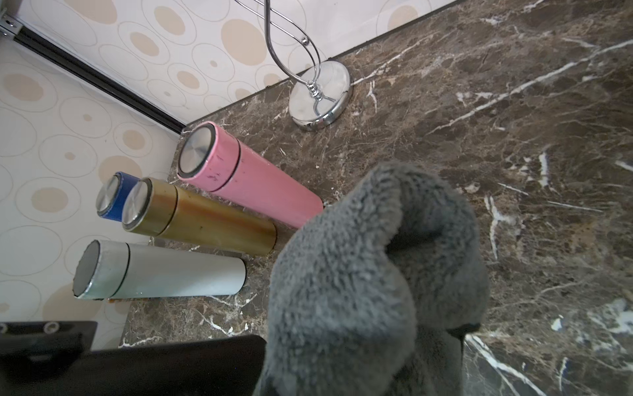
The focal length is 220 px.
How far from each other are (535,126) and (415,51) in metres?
0.220

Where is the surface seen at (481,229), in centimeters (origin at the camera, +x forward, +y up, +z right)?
(26.5, -3.7, 19.9)

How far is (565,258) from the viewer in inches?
8.83

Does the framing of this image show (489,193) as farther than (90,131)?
No

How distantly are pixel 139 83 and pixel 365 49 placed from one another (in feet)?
2.131

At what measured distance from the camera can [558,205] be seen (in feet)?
0.782

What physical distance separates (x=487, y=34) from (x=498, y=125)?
0.150 m

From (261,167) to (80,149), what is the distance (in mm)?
664

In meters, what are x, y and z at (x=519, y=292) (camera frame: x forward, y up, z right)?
(0.233, -0.094, 0.216)

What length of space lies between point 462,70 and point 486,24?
0.258 ft

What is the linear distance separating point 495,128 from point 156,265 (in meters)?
0.483

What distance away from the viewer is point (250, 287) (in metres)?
0.415

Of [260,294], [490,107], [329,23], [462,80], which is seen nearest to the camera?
[490,107]

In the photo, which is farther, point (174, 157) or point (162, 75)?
point (174, 157)

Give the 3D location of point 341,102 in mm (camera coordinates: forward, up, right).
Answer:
(422, 168, 50)

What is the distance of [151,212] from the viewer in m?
0.243

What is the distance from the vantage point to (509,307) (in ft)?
0.767

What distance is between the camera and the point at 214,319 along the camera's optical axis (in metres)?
0.435

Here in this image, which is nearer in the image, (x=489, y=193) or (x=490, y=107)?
(x=489, y=193)

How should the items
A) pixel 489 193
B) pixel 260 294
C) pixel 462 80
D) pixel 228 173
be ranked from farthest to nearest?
1. pixel 260 294
2. pixel 462 80
3. pixel 489 193
4. pixel 228 173

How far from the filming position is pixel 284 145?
1.594ft

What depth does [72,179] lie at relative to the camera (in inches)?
22.53

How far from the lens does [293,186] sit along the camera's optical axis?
313mm
